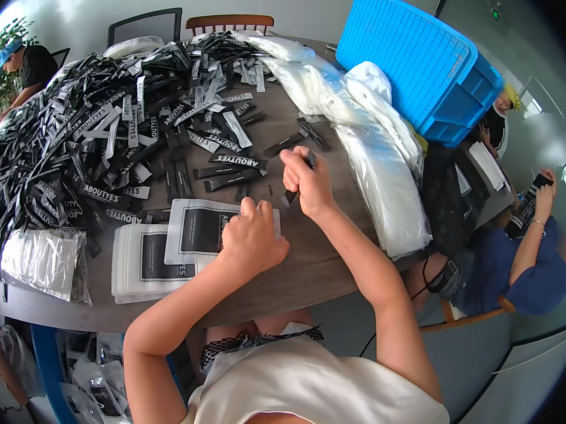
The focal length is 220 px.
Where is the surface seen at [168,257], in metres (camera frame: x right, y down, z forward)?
(-0.186, 0.075, 0.313)

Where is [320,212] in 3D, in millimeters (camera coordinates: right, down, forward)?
(53, 1, 307)

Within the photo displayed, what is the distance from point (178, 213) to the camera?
34.8 centimetres

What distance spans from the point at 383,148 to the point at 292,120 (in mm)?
243

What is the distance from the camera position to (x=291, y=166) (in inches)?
11.62

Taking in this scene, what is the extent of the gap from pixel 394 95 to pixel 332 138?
0.332 meters

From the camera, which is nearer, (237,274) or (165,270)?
(237,274)

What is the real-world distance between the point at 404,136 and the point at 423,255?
0.901ft

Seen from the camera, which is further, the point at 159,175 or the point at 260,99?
the point at 260,99

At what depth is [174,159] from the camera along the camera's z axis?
409 mm

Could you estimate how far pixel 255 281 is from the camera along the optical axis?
33.3 cm

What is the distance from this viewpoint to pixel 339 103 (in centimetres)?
44.9

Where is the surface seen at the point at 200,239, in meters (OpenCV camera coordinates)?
(-0.133, 0.045, 0.334)

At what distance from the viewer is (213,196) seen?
1.269ft

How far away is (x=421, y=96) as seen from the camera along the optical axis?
482 mm

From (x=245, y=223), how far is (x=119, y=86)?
0.529 metres

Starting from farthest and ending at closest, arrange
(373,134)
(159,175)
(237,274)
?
(373,134)
(159,175)
(237,274)

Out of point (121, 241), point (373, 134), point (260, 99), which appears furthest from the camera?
point (260, 99)

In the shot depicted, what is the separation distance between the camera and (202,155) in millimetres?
430

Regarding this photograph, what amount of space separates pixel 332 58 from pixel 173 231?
1.078 m

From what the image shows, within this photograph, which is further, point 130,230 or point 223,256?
point 130,230

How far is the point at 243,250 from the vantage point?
275 mm

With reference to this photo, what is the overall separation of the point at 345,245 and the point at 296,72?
0.546 m
